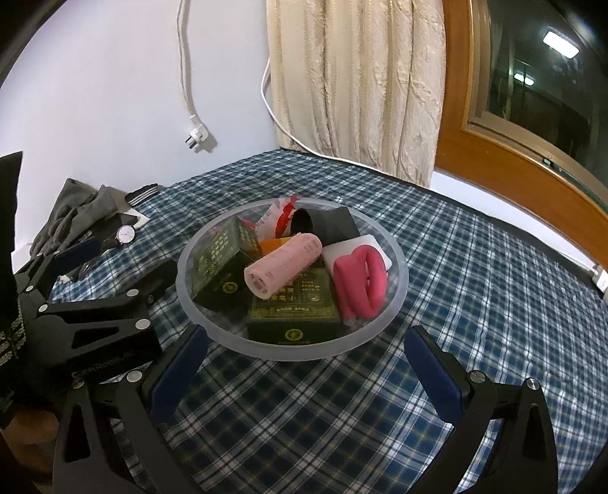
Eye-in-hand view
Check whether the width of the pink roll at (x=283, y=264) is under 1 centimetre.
no
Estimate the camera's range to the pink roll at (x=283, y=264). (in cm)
It's roughly 17.0 centimetres from the lens.
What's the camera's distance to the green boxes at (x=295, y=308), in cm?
The depth is 16.3 centimetres.
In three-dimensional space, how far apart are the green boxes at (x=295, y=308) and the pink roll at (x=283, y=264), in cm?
About 3.3 centimetres apart.
